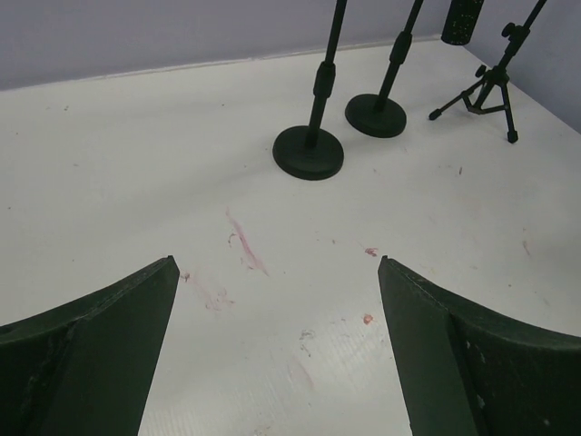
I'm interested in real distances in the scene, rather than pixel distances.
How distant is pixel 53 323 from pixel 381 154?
55.0 cm

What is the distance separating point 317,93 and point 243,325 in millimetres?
300

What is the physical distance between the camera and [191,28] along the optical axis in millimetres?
625

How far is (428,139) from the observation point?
0.618 m

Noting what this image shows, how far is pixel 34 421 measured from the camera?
0.224ft

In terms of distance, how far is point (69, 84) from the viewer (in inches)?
22.92

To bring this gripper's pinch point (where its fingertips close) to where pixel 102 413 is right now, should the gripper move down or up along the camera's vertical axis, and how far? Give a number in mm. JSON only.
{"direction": "down", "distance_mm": 30}

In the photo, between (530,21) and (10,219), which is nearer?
(10,219)

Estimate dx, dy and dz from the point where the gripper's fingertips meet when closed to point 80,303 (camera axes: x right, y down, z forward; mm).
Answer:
(-51, 3, -54)

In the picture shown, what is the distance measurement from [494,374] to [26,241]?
478 mm

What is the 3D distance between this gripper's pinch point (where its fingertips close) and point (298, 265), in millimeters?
282

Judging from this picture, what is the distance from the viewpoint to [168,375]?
0.336 metres

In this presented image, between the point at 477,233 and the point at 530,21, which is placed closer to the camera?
the point at 477,233

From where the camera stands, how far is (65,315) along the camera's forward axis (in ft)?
0.281

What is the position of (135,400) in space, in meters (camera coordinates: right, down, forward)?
(-0.049, 0.055, 0.109)

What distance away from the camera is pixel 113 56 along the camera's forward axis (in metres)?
0.601

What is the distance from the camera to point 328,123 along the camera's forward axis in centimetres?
60.8

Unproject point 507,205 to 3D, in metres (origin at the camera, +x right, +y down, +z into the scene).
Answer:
(0.329, -0.025, 0.541)

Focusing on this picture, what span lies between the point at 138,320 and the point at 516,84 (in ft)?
3.159

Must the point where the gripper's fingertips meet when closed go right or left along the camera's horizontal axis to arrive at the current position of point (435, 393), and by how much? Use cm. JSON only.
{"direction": "right", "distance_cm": 4.3}

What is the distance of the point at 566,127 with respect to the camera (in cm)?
70.4

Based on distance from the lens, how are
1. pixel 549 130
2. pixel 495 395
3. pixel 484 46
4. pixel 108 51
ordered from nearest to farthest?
pixel 495 395
pixel 108 51
pixel 549 130
pixel 484 46

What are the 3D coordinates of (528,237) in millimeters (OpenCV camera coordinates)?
(340, 22, 507)

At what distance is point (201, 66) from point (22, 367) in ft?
2.260

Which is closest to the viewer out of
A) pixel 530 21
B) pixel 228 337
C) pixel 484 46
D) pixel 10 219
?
pixel 228 337

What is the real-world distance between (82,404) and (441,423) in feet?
0.285
